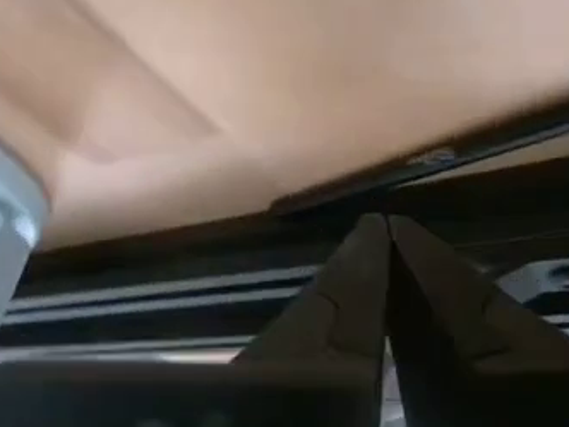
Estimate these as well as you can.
Could you work out the distance between point 326,47 and point 293,342, in centimetres? Answer in a sentence.
It's about 6.4 cm.
how far apart point 156,18 and point 26,246
Give it in centimetres. Tell me briefly.
Estimated: 9.8 cm.
Please identify which of point 156,18 and point 293,342 is nearest the camera. Answer in a sentence.
Point 293,342 is closest.
How far into the scene is point 326,47, counting from the camera, in centimetres? Answer in a sentence.
It's about 10.6 cm away.
How far does point 384,59 lie from the point of view of this shot, in centimetres? Answer in a sentence.
It's about 10.6 cm away.
Of point 527,249 and point 449,258, which is a longer way from the camera? Tell me briefly.
Point 527,249.
